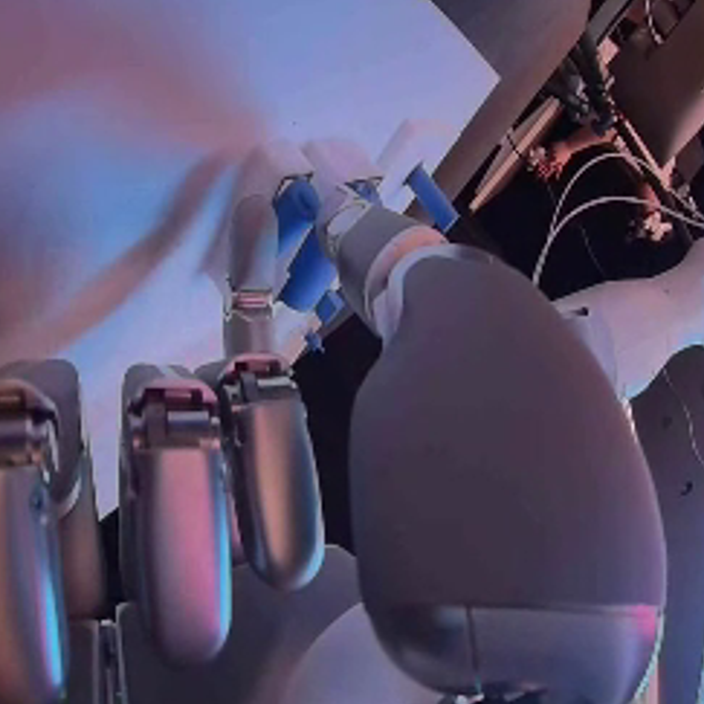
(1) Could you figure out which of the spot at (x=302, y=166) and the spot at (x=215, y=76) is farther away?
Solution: the spot at (x=302, y=166)
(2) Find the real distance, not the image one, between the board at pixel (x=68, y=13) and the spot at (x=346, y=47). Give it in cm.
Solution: about 9.3cm
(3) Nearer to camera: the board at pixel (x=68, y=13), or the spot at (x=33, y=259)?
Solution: the board at pixel (x=68, y=13)
